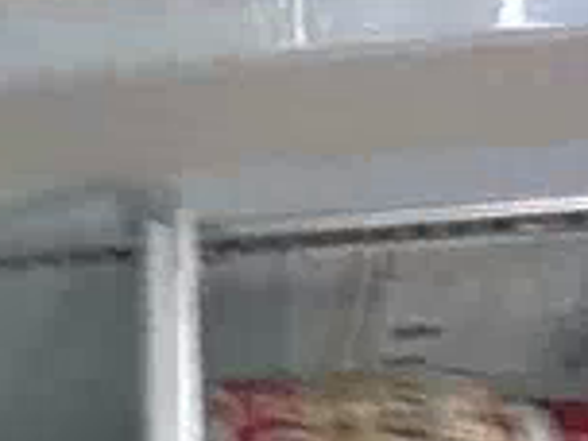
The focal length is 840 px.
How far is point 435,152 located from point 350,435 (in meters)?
0.097

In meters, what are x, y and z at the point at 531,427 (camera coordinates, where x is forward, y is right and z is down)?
(0.275, 0.073, 0.065)

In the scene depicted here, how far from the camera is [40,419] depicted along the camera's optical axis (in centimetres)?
46.0

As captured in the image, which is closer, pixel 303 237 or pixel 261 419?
pixel 261 419

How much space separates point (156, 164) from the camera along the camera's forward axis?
0.917 ft

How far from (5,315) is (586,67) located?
9.43 inches

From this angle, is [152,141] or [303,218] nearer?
[152,141]

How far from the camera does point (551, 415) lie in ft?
0.918

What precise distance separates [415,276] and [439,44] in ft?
0.420

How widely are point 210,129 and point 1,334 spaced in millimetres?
166

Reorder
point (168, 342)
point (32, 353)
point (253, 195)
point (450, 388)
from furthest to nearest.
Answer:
point (32, 353), point (253, 195), point (450, 388), point (168, 342)

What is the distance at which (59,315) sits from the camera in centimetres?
35.5

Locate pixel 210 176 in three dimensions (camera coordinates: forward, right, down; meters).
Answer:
(0.288, -0.029, -0.015)

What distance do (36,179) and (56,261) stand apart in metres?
0.049

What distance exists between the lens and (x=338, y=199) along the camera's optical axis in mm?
306

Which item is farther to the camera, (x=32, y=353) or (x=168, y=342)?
(x=32, y=353)

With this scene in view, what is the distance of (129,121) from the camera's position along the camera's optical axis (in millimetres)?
262

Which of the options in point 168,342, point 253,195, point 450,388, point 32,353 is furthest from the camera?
point 32,353

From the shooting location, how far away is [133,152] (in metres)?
0.273

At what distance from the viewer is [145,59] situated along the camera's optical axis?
0.249 metres

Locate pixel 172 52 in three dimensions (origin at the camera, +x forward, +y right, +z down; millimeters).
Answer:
(250, -37, -49)

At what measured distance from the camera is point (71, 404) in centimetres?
44.5

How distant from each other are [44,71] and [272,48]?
0.221 feet
